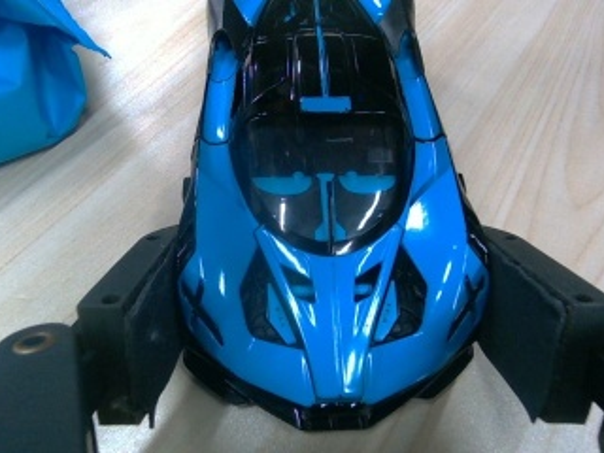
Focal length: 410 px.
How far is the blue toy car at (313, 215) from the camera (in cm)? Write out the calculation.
True size ≈ 6.0 cm
Endpoints: (184, 215), (474, 215)
Size in pixels = 474 - 184 = 290 px
Depth = focal length · true size / size in pixels = 410 · 6.0 / 290 = 8.5 cm
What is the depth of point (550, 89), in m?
0.148
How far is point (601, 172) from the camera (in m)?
0.130
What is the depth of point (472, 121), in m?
0.140
